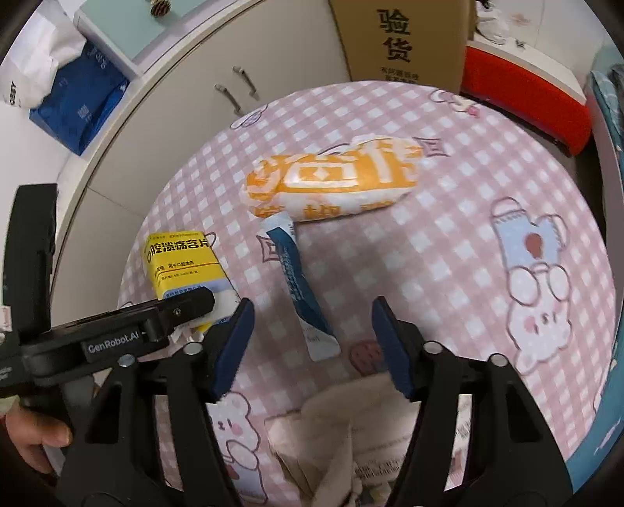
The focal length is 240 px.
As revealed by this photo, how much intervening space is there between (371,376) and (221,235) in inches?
6.61

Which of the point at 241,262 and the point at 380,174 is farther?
the point at 241,262

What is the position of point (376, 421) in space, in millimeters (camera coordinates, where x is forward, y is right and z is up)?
(115, 38, -112)

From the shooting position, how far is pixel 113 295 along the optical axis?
1.395 ft

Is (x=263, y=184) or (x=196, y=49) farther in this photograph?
(x=196, y=49)

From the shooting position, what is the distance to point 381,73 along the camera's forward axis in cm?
74.9

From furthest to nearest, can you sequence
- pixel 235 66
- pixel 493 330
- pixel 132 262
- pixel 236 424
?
pixel 235 66 > pixel 132 262 > pixel 236 424 > pixel 493 330

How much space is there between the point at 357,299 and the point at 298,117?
0.186 metres

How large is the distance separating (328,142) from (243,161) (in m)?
0.087

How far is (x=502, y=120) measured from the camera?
16.0 cm

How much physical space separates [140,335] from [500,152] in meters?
0.282

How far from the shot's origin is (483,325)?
0.416 feet

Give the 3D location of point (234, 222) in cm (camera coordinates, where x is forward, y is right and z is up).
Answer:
(20.7, -7.2, 1.7)

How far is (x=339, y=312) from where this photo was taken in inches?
6.27

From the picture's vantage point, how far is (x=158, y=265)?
0.159 m

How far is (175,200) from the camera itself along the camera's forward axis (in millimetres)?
244

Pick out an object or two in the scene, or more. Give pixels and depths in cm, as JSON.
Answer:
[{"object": "blue sachet", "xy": [300, 285], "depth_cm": 15.6}, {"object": "orange wrapper", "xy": [335, 179], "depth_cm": 14.3}]

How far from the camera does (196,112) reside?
1.450 feet
